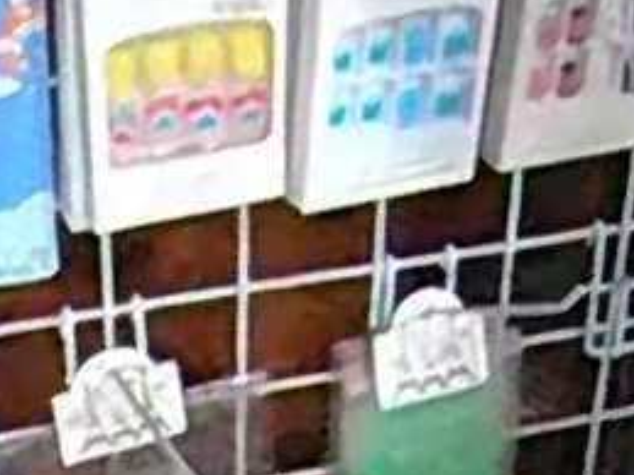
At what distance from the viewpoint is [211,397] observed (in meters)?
0.65

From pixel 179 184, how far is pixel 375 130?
0.07m

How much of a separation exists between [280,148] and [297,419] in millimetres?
147

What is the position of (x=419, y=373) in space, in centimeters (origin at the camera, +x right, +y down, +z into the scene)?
(4.1, 5.4, 66.5)

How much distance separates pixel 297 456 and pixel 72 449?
3.84 inches

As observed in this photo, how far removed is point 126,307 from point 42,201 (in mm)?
63

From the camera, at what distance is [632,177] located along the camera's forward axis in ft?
2.18

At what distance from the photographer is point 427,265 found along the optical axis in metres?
0.66

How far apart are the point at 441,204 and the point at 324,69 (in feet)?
0.37

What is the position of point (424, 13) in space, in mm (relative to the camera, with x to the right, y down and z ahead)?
(36, -75, 557)

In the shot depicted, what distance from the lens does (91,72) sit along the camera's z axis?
0.53 metres

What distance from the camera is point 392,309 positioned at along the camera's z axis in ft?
2.15

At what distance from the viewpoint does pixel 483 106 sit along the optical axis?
0.59 metres

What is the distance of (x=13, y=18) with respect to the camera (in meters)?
0.54

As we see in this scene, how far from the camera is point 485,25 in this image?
0.57 m

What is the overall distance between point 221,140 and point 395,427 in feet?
0.55

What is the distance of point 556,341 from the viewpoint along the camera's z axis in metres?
0.70

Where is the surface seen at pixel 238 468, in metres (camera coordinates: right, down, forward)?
(-0.032, 0.094, 0.673)
